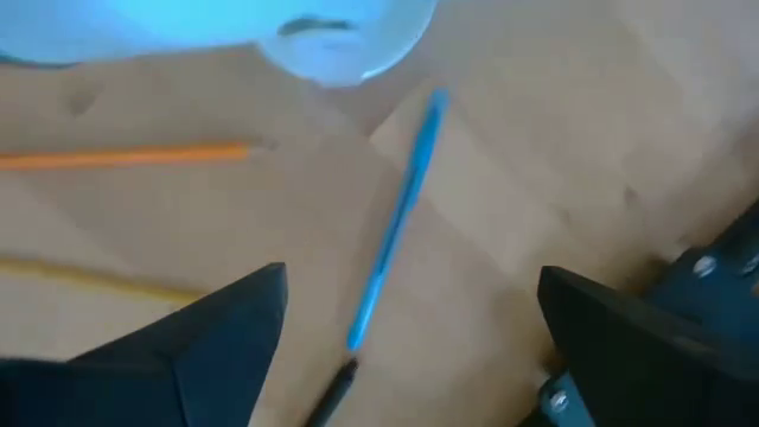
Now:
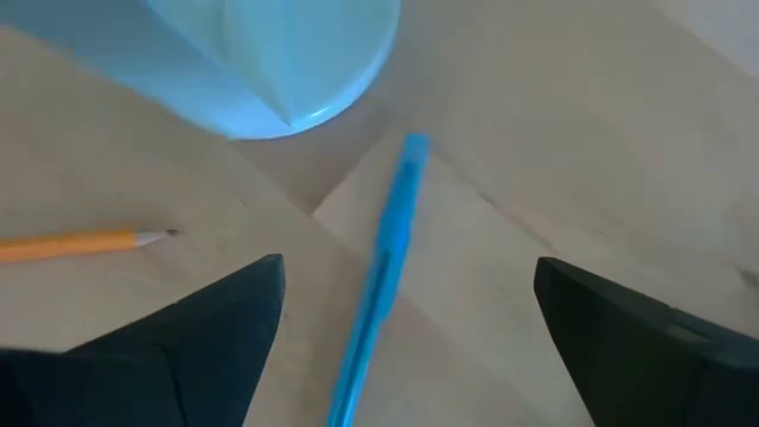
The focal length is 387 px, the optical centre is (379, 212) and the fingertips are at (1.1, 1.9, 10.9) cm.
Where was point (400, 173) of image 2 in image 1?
[429, 115]
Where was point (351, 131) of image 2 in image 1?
[396, 81]
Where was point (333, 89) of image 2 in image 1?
[387, 55]
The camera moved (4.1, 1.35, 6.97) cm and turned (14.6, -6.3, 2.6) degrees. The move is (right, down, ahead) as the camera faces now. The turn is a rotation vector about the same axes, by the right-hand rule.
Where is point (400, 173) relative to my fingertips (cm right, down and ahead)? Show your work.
Match in image 1: (429, 115)
Lens distortion: small
Corrected for the turn = (429, 115) rotated by (-14.6, 6.3, -2.6) degrees = (469, 212)
Parallax in x = 469 - 400 = 69 px
Pixels from centre = 469 - 379 = 90 px
Depth = (focal length * move right - pixels from centre * move ahead) / parallax = (387 * 4.1 - 90 * 6.97) / 69 = (1586.7 - 627.3) / 69 = 959.4 / 69 = 13.9 cm
Right of the camera = (x - centre x) * depth / focal length = (400 - 379) * 13.9 / 387 = 0.8 cm
Down from the camera = (y - centre y) * depth / focal length = (173 - 212) * 13.9 / 387 = -1.4 cm
From the fingertips = (right, down, depth) - fingertips = (0.8, -1.4, 13.9) - (1.1, 1.9, 10.9) = (-0.3, -3.3, 3.0) cm
Between the fingers? no
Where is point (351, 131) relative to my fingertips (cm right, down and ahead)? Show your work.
Match in image 1: (396, 81)
Lens distortion: small
Corrected for the turn = (396, 81) rotated by (-14.6, 6.3, -2.6) degrees = (434, 182)
Parallax in x = 434 - 351 = 83 px
Pixels from centre = 434 - 379 = 55 px
Depth = (focal length * move right - pixels from centre * move ahead) / parallax = (387 * 4.1 - 55 * 6.97) / 83 = (1586.7 - 383.35) / 83 = 1203.35 / 83 = 14.5 cm
Right of the camera = (x - centre x) * depth / focal length = (351 - 379) * 14.5 / 387 = -1.0 cm
Down from the camera = (y - centre y) * depth / focal length = (131 - 212) * 14.5 / 387 = -3.0 cm
From the fingertips = (right, down, depth) - fingertips = (-1.0, -3.0, 14.5) - (1.1, 1.9, 10.9) = (-2.1, -4.9, 3.6) cm
Between the fingers? no
